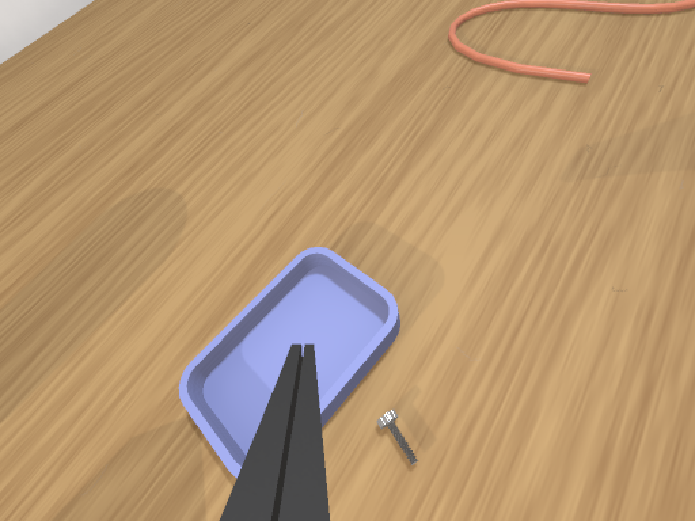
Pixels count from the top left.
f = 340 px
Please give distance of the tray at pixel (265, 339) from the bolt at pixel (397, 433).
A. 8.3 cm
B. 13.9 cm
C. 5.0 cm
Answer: A.
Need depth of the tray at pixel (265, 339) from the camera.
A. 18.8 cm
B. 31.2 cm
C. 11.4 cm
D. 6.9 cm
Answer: A.
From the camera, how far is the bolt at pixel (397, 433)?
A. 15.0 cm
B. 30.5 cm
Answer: A.
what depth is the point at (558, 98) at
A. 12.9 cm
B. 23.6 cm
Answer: B.
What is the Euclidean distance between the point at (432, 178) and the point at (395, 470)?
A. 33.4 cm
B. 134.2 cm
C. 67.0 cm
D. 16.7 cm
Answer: D.
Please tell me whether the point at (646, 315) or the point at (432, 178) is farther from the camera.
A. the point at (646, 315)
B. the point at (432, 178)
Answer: B.
